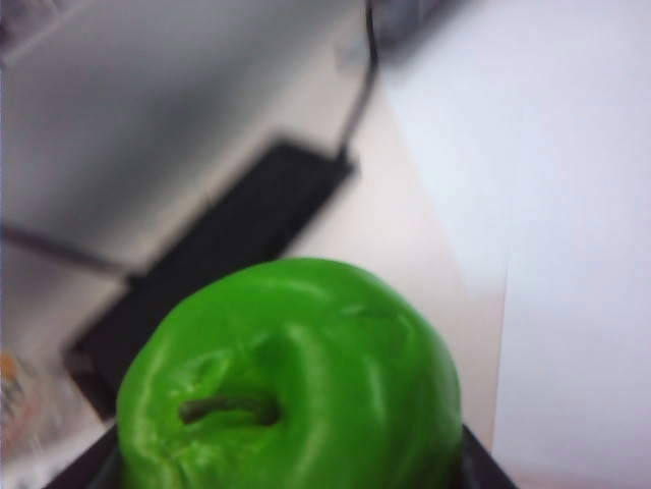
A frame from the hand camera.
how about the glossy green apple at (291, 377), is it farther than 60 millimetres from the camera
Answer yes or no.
Yes.
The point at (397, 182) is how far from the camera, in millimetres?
343 millimetres.
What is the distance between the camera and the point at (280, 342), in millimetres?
89 millimetres.
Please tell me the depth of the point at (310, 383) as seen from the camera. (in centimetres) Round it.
8 centimetres.
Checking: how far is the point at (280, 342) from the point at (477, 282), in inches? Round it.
8 inches.
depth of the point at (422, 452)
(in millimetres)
82 millimetres.
